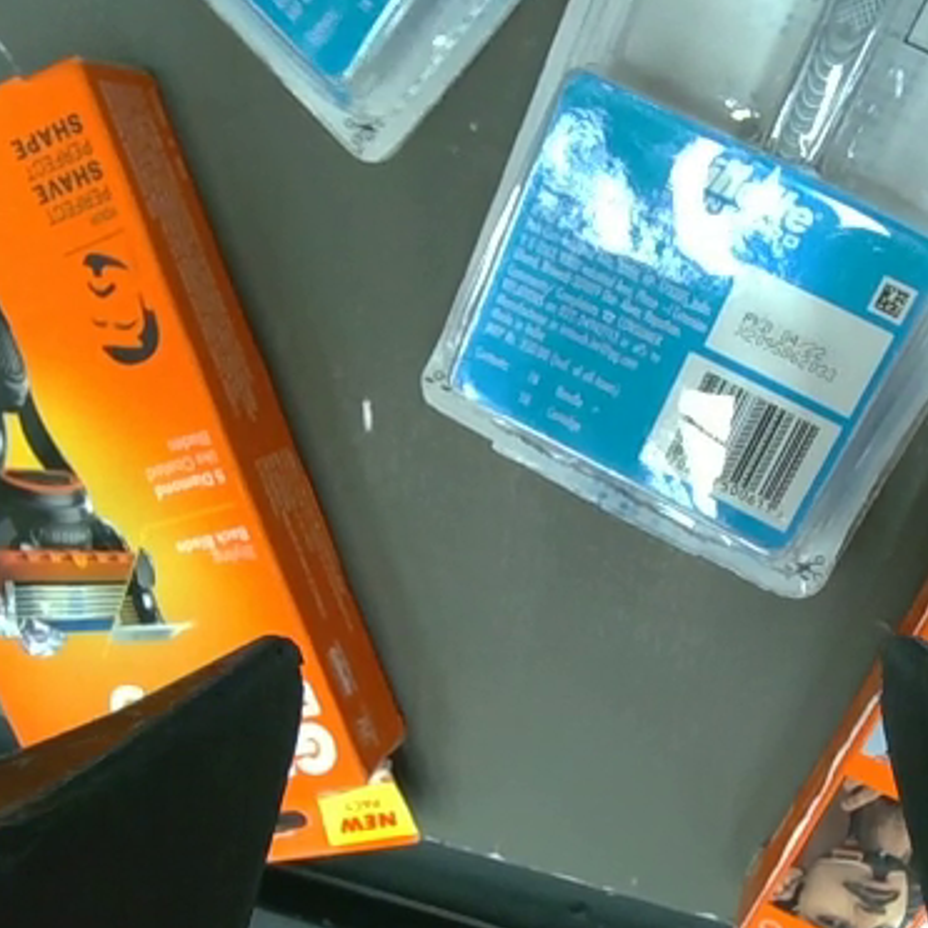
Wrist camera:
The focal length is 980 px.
Which direction, right or left, do you sweep the blister pack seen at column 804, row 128 to get it closer to the gripper, as the camera sees it?
left
If this photo were rotated a quarter turn clockwise, which part would the blister pack end up in, bottom or top?
bottom
